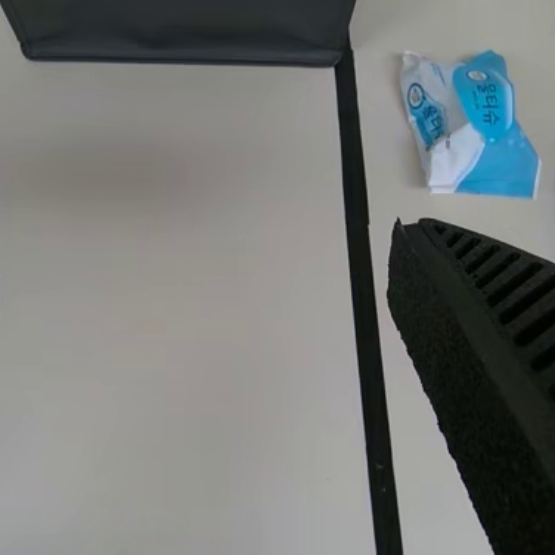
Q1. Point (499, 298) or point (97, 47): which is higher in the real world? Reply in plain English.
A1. The one that's higher is point (499, 298).

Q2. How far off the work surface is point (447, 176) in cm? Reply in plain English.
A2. Measured up from the work surface, point (447, 176) is at 3.4 cm.

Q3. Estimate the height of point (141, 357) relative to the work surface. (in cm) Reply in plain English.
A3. Relative to the work surface, the height of point (141, 357) is 0.0 cm.

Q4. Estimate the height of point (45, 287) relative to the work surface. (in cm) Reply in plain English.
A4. Point (45, 287) is 0.0 cm above the work surface.

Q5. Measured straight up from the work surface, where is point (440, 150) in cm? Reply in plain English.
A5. Relative to the work surface, the height of point (440, 150) is 4.2 cm.

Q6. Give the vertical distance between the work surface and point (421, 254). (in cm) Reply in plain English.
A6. Point (421, 254) is 33.7 cm above the work surface.

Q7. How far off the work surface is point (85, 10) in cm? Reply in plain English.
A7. Point (85, 10) is 5.9 cm above the work surface.

